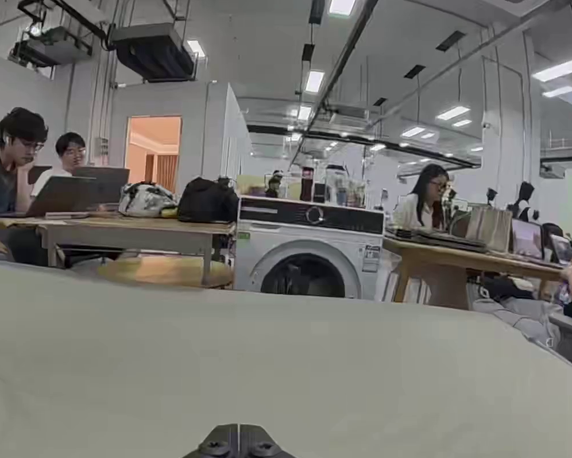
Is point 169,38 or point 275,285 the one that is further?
point 169,38

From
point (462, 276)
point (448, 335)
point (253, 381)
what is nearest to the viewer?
point (253, 381)

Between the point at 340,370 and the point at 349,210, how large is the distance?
84.1 cm

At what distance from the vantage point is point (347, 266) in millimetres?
1292

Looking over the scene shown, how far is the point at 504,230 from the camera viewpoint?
4.337 feet

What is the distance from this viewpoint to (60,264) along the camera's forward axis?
1315mm

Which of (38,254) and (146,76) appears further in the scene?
(146,76)

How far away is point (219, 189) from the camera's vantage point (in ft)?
3.990

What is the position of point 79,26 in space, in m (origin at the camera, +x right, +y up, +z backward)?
(-3.385, 3.790, -4.345)

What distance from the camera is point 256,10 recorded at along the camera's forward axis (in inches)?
238.12

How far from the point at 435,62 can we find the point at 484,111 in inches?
98.52

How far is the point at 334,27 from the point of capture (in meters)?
6.667

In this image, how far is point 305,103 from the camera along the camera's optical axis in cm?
807.6

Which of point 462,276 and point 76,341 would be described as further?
point 462,276

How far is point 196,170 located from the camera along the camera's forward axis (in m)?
5.980

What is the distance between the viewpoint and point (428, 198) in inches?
83.71

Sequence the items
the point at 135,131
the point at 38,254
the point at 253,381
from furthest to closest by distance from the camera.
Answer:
1. the point at 135,131
2. the point at 38,254
3. the point at 253,381

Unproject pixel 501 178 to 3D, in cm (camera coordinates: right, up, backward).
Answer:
(405.3, 109.1, -537.7)

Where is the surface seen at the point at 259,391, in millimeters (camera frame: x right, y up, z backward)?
(-33, -223, -411)

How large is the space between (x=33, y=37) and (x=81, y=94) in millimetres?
1491

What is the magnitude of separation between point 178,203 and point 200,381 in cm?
100.1

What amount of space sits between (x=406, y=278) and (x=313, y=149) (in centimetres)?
711.5

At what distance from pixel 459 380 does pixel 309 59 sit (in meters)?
8.354
